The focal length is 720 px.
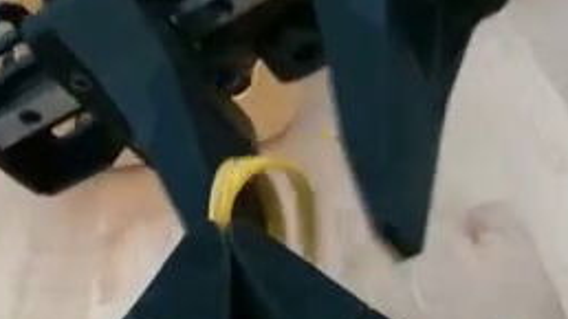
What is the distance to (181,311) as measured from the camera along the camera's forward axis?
0.247 ft

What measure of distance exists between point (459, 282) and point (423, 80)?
255mm

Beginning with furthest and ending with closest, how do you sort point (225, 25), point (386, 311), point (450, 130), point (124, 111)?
point (450, 130), point (386, 311), point (225, 25), point (124, 111)

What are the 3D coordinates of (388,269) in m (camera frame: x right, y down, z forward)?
(0.051, 0.055, 0.382)

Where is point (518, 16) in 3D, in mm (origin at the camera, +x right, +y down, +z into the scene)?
(151, -95, 501)

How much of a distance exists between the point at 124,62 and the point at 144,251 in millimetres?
276

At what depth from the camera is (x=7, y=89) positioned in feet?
0.608

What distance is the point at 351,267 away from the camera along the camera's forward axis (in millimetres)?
386

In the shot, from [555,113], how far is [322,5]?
33.6 centimetres

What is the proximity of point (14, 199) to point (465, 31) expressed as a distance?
1.215ft

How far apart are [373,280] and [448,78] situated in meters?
0.243

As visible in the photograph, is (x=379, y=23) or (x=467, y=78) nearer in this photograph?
(x=379, y=23)

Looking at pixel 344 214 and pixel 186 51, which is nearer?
pixel 186 51

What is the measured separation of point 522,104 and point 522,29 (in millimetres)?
71

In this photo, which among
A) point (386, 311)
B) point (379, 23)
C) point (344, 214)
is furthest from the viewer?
point (344, 214)

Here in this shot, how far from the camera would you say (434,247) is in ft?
1.268

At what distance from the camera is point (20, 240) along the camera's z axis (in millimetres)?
432

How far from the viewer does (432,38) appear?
0.478 ft

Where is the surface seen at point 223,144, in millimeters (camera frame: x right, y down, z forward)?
(-13, -3, 152)

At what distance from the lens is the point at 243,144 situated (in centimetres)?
16.5

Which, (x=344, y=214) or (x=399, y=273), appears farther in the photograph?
(x=344, y=214)

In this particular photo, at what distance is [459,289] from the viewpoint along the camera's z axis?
36.9 centimetres

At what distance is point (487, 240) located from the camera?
385 millimetres
